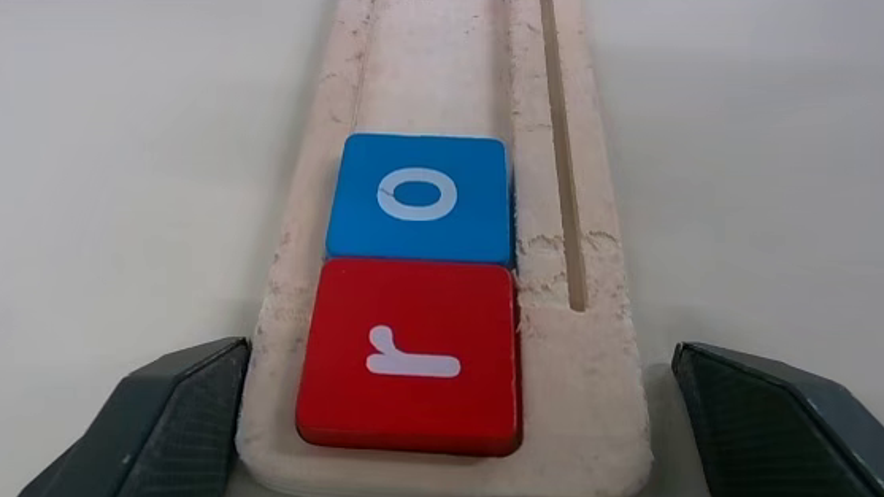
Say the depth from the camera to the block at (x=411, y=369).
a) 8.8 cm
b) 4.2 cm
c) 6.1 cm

a)

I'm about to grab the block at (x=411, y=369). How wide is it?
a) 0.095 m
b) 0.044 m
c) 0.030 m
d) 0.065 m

c)

